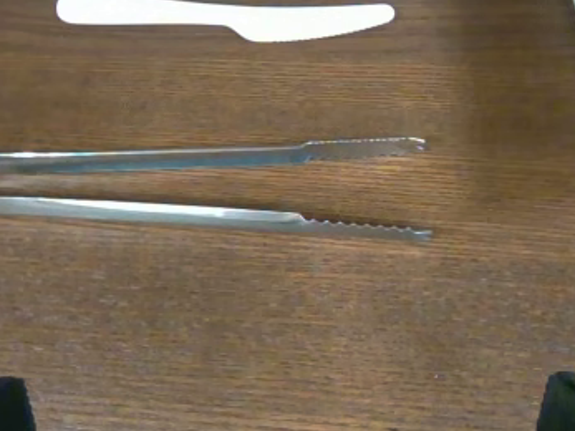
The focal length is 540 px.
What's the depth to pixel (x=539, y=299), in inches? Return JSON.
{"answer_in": 7.6}
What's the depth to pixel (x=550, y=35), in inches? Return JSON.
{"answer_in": 9.6}
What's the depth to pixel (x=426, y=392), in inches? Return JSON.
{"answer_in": 7.2}
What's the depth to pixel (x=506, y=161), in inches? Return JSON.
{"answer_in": 8.6}
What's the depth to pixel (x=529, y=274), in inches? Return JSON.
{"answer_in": 7.8}
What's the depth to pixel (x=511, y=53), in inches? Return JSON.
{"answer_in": 9.5}
